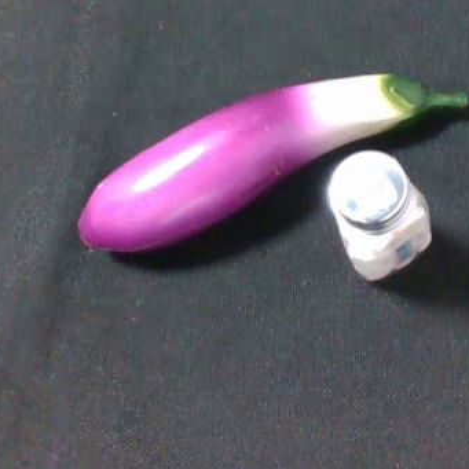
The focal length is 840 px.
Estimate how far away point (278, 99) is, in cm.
40.4
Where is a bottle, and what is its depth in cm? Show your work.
Position in the image: (380, 211)
Edges: (339, 230), (417, 191)
Span in the image = sqrt((417 - 339)**2 + (230 - 191)**2) = 87 px
Real span ~ 3.5 cm
Distance = focal length * real span / span in the image = 840 * 3.5 / 87 = 33.8 cm
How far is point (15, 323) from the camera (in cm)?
43.5
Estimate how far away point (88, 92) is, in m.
0.476
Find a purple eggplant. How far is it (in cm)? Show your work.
Position in the image: (190, 180)
Edges: (80, 233), (403, 78)
Span in the image = sqrt((403 - 80)**2 + (233 - 78)**2) = 358 px
Real span ~ 17.7 cm
Distance = focal length * real span / span in the image = 840 * 17.7 / 358 = 41.5 cm
